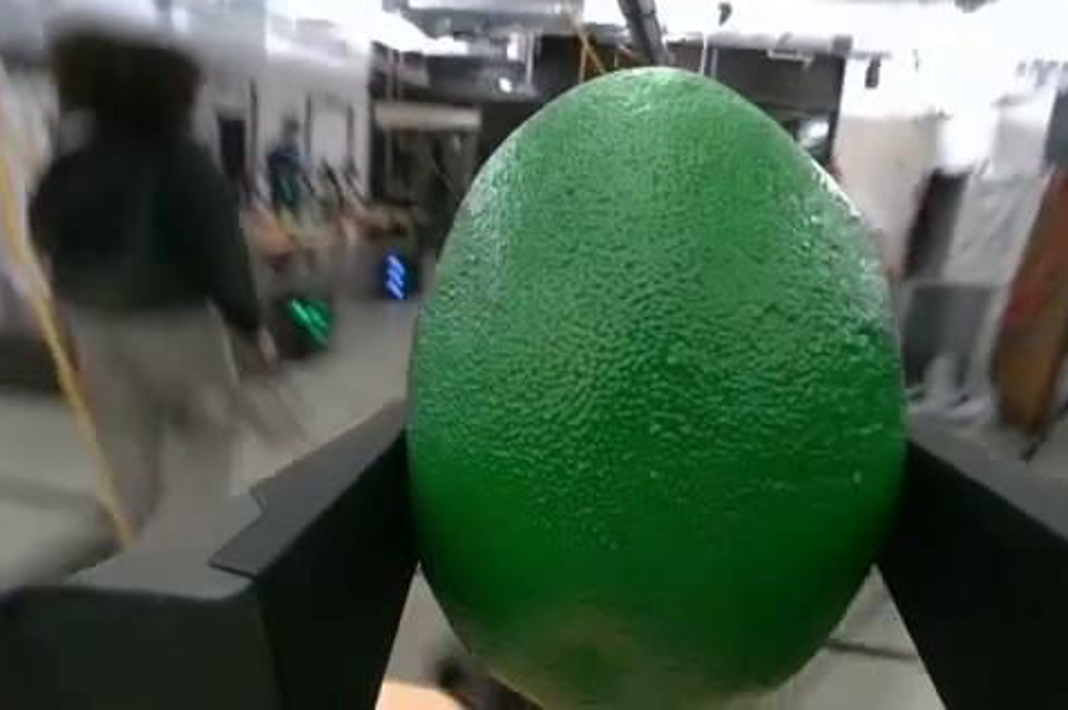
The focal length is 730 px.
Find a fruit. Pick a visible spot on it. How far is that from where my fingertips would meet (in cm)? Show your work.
Where the fingertips would meet: pixel (633, 441), depth ≈ 11.0 cm
Fruit: pixel (658, 429), depth ≈ 7.4 cm
Ahead = object depth - fingertip depth = 7.4 - 11.0 = -3.6 cm
Right of the fingertips ≈ -0.1 cm
Down from the fingertips ≈ -0.7 cm
Straight-line distance = √(ahead² + right² + down²) = √((-3.6)² + (-0.1)² + (-0.7)²) = 3.7 cm
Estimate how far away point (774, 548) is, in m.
0.076
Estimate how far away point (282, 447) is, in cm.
342.7
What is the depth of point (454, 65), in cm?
526.4
